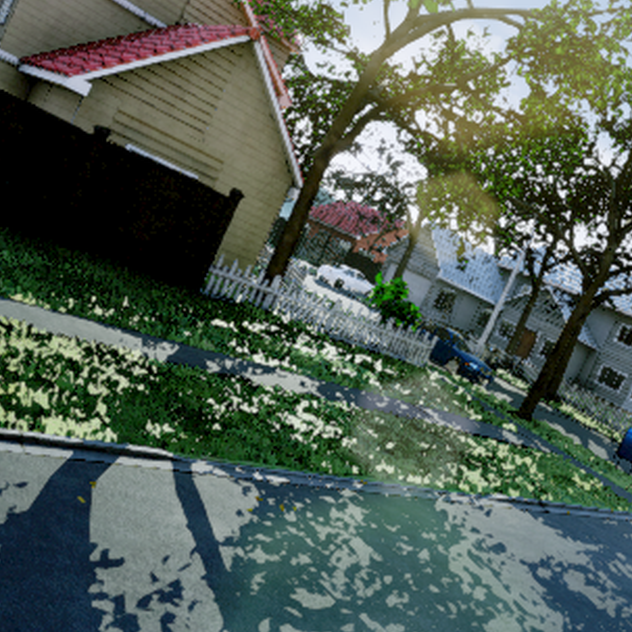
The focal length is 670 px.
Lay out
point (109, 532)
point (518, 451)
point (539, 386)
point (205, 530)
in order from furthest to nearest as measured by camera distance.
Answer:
point (539, 386) → point (518, 451) → point (205, 530) → point (109, 532)

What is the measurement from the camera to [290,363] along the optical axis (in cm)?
1330

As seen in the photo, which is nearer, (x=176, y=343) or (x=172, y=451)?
(x=172, y=451)

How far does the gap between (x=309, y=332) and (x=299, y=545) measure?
11.2m

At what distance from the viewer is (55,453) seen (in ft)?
20.7

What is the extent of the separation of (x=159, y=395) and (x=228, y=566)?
3.33 metres

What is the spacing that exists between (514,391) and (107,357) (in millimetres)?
22651

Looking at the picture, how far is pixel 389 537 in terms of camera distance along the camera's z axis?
7.23 m

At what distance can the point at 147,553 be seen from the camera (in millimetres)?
5215

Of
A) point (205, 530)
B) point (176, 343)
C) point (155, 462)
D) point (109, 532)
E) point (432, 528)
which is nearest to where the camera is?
point (109, 532)

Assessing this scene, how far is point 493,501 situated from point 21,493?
280 inches

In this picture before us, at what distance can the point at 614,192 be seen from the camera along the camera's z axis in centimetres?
2023

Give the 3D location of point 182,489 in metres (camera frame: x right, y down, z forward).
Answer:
(-1.16, 1.61, 6.51)

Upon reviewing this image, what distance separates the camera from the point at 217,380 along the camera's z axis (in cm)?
1010

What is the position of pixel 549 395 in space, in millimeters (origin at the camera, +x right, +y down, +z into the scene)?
(11224, 3824, 30334)

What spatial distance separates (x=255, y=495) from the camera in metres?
7.00

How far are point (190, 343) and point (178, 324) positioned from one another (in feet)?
3.40

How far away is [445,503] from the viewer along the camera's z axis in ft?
30.2

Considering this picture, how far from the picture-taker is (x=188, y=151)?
61.2 ft

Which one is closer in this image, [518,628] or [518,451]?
[518,628]

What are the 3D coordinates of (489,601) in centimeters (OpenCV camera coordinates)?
(178, 291, 657)

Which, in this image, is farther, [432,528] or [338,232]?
[338,232]

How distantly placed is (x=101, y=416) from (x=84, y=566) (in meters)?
2.74
